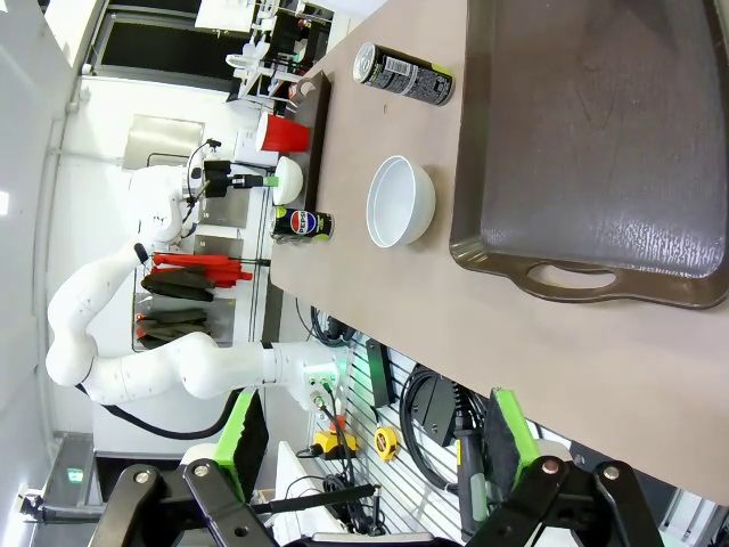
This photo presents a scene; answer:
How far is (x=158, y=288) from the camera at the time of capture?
3795mm

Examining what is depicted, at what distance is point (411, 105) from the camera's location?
21.45 inches

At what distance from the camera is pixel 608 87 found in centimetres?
27.0

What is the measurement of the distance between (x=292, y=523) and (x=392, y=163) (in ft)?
3.665

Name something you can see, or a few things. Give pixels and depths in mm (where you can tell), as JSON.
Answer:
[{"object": "bowl", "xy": [401, 202]}, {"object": "can", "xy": [404, 74], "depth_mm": 430}]

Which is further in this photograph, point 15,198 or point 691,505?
point 15,198

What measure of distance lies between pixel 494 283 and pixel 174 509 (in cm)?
35.6

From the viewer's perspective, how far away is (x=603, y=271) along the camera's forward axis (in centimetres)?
28.2

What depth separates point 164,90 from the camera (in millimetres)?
3675

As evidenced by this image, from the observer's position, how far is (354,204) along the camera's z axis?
0.687m

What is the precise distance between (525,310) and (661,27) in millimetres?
275

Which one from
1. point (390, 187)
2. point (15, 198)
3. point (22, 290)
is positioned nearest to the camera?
point (390, 187)

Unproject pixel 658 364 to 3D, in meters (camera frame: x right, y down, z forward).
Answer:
(0.203, 0.057, 0.237)

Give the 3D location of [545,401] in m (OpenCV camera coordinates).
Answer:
(0.151, 0.103, 0.327)

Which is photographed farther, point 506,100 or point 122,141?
point 122,141

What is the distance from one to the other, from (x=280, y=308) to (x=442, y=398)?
140.36 inches

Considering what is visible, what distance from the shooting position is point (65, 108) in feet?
10.283

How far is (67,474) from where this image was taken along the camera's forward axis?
294.5cm
